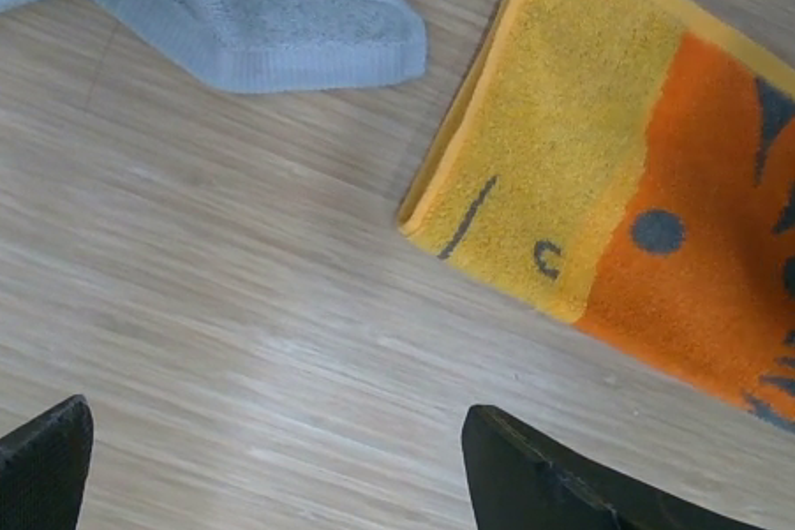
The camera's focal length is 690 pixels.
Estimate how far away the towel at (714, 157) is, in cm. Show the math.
Real size ~ 12.5 cm
Opposite edges: (620, 349), (766, 54)
Size in the image = sqrt((766 - 620)**2 + (349 - 54)**2) = 329 px
Distance = focal length * real size / size in the image = 690 * 12.5 / 329 = 26.2 cm
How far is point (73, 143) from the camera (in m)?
0.27
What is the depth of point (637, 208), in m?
0.27
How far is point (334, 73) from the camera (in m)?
0.26
